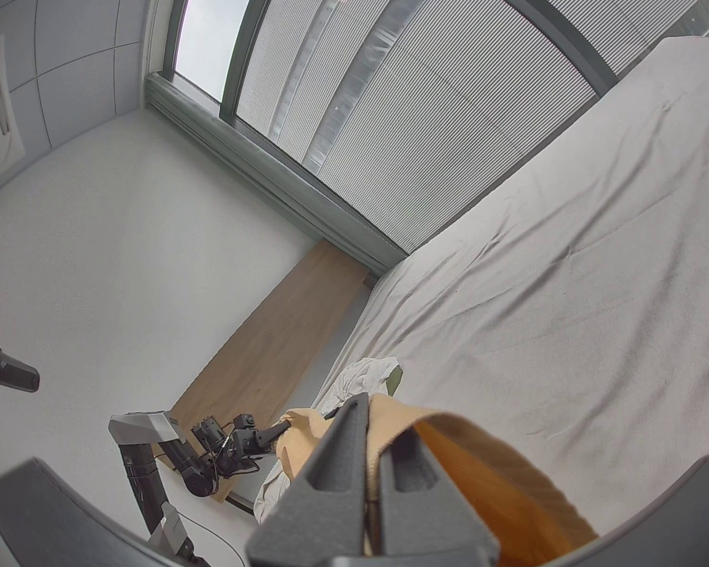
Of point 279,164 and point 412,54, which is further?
point 279,164

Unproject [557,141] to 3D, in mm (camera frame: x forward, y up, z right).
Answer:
(626, 516, 741)

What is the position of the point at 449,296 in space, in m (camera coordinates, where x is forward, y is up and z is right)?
(0.678, -0.039, 0.277)

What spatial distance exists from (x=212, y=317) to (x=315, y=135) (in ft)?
3.822

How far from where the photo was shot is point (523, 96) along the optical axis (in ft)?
2.336

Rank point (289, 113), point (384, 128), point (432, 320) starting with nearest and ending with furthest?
point (432, 320) → point (384, 128) → point (289, 113)

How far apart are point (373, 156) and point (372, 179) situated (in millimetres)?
139

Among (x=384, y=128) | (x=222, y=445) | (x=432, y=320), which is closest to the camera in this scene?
(x=222, y=445)

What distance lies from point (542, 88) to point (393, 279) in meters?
1.178

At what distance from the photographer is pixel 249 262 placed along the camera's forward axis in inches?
53.84

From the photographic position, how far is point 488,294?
1.703 feet

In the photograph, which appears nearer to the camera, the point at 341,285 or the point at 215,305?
the point at 215,305

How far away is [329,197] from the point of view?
1493 mm

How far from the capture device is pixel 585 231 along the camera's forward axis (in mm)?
341

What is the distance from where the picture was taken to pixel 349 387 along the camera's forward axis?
736 millimetres

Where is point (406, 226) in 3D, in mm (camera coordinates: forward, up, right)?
(1421, 346, 310)

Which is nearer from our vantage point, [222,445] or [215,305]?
[222,445]

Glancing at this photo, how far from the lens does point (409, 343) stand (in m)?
0.704

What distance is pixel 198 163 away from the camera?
1.460m

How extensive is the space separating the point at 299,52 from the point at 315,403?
5.771ft

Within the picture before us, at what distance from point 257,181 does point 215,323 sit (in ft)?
3.052

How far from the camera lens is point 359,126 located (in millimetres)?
1148

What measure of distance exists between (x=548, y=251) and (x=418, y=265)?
71.6 centimetres
